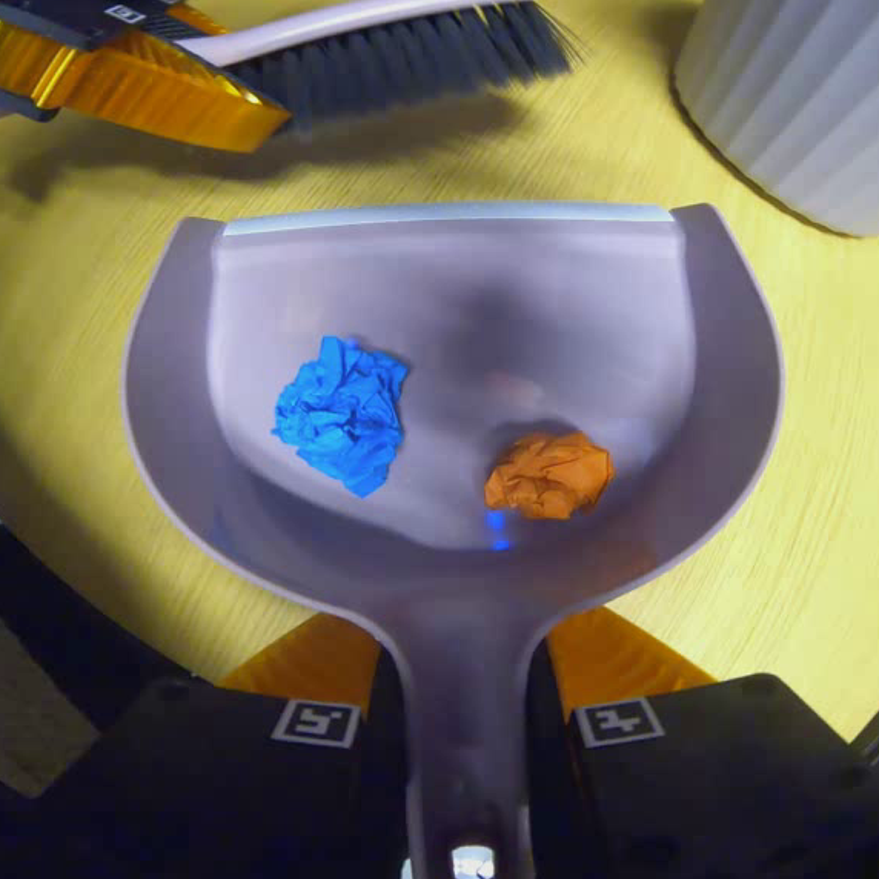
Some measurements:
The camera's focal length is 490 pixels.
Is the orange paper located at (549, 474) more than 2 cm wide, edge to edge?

Yes.

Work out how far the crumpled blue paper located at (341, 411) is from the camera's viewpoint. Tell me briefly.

Roughly 16.5 cm from the viewpoint.

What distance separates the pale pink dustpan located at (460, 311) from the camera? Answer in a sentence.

That's 17.5 cm.

